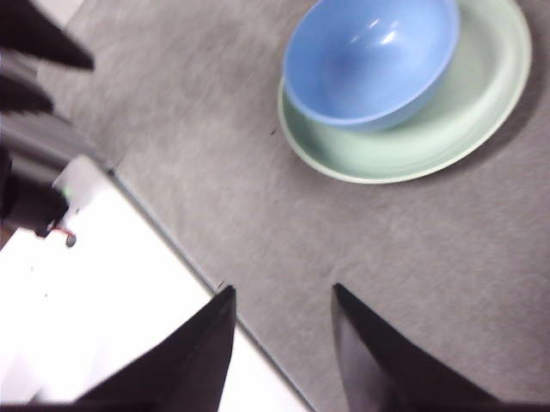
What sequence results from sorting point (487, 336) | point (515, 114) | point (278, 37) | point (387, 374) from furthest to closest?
point (278, 37), point (515, 114), point (487, 336), point (387, 374)

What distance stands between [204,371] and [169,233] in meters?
0.326

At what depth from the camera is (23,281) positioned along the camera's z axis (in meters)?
0.478

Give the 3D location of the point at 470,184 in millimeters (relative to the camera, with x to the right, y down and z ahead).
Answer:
(138, -15, 286)

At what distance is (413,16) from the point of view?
31.3 cm

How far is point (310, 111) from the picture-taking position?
0.301 meters

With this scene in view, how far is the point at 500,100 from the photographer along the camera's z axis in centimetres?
28.2

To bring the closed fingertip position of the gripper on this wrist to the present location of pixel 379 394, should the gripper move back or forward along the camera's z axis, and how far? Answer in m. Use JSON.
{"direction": "back", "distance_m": 0.044}

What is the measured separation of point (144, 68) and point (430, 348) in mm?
456

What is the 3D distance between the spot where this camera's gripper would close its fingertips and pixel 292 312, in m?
0.202

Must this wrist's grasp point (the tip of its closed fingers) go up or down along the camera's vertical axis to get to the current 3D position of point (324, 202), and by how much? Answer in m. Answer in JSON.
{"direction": "up", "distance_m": 0.032}

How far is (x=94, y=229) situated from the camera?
1.474 ft

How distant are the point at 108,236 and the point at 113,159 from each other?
100 mm

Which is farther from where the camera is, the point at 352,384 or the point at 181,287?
the point at 181,287

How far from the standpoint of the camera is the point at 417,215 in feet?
0.974

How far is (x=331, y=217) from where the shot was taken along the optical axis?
328 millimetres

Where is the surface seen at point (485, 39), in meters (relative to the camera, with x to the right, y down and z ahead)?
(0.164, -0.134, 0.315)

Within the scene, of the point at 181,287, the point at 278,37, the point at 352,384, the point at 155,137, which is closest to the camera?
the point at 352,384

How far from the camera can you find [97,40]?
0.571 meters

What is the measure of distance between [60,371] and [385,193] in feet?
1.239

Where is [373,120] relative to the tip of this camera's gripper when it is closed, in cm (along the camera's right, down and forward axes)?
(6.2, -8.8, 14.4)

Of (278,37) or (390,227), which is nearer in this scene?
(390,227)

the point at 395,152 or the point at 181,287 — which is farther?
the point at 181,287

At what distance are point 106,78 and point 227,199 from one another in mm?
293

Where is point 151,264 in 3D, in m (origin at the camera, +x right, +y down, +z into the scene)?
(-0.133, 0.061, 0.396)

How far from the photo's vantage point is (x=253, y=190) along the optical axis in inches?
14.60

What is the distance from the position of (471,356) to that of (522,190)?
11.8 centimetres
